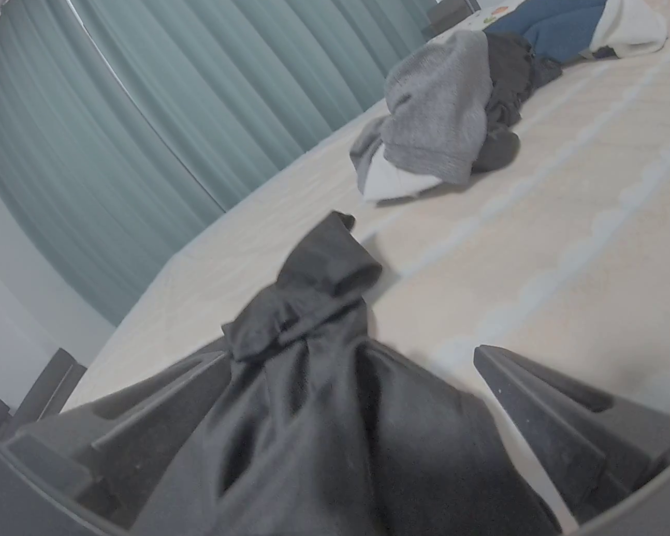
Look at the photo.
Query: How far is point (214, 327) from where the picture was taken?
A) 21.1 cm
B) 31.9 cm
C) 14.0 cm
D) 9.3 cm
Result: B
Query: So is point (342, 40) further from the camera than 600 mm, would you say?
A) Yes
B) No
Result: A
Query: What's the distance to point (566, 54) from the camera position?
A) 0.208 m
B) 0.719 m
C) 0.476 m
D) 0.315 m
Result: A
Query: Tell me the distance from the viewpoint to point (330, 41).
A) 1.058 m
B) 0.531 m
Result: A
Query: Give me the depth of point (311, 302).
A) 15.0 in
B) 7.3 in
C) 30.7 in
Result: B
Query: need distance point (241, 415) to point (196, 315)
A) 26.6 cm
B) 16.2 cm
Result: A
